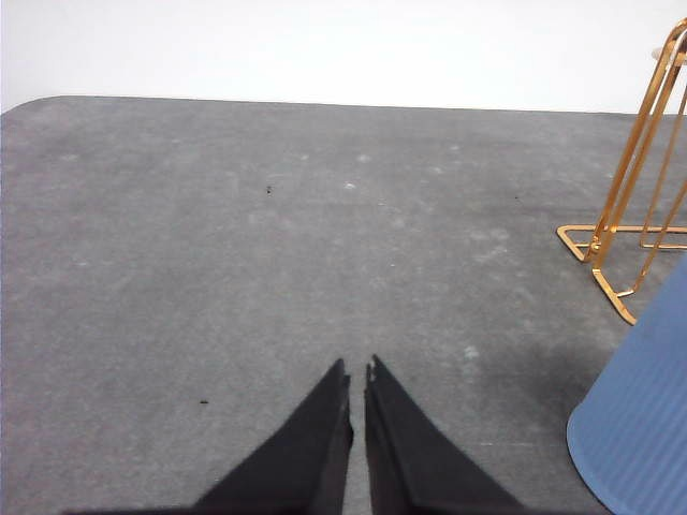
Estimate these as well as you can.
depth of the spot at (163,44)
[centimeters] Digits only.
64.1

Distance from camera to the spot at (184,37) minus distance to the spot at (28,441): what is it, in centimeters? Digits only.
41.3

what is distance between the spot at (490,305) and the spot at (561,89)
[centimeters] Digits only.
49.5

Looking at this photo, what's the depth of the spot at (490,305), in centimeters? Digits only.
32.5

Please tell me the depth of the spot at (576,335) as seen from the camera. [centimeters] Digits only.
30.4

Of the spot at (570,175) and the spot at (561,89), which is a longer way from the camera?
spot at (561,89)

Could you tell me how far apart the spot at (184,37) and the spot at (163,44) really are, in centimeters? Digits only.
3.0

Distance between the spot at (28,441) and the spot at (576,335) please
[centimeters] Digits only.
30.0

